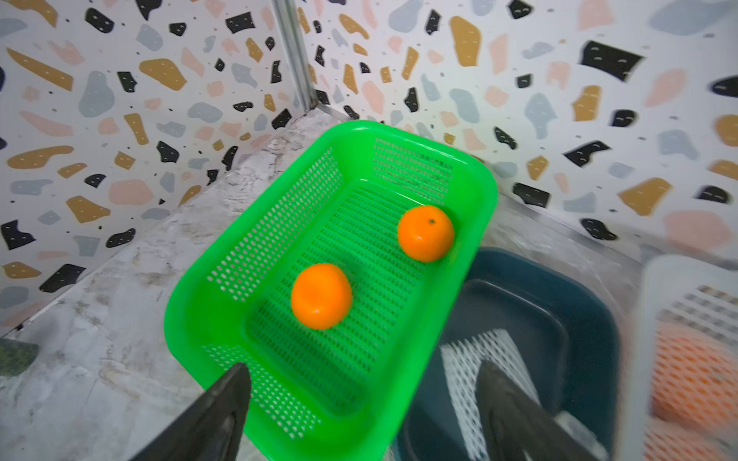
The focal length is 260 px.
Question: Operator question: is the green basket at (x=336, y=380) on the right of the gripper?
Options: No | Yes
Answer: No

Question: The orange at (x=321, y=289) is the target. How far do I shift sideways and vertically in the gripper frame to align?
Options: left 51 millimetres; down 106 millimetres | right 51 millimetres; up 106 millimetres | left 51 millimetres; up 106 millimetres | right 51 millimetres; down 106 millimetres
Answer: left 51 millimetres; down 106 millimetres

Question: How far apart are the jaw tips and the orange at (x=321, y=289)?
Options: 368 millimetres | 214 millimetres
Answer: 214 millimetres

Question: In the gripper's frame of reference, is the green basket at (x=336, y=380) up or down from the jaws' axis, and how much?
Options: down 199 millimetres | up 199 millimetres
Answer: down 199 millimetres

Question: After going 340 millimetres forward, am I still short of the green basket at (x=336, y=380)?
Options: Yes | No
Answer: No

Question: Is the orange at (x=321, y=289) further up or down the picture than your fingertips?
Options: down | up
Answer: up

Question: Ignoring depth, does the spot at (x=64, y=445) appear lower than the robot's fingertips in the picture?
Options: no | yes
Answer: yes

